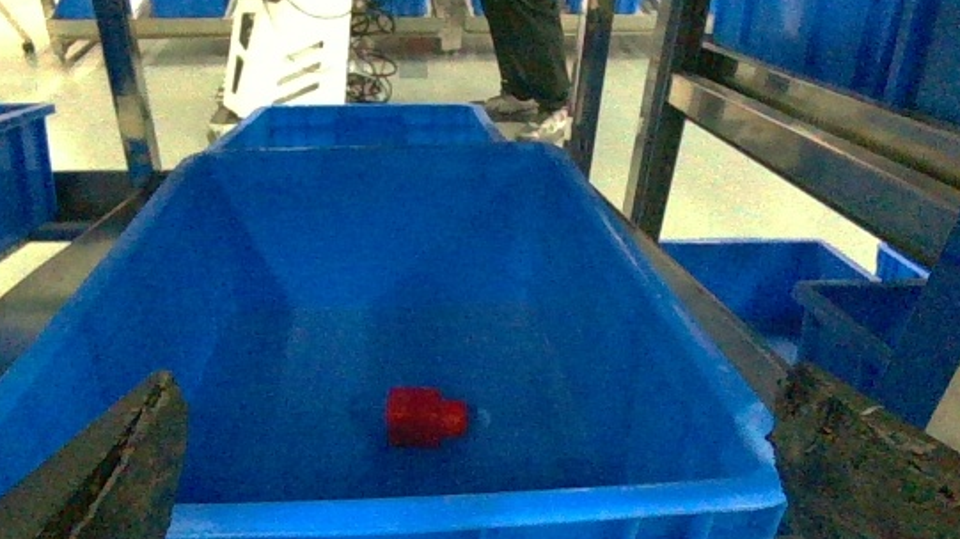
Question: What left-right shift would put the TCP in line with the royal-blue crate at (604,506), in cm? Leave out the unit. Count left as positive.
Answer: -5.5

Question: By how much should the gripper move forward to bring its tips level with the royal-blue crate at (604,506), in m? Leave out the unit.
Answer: 0.089

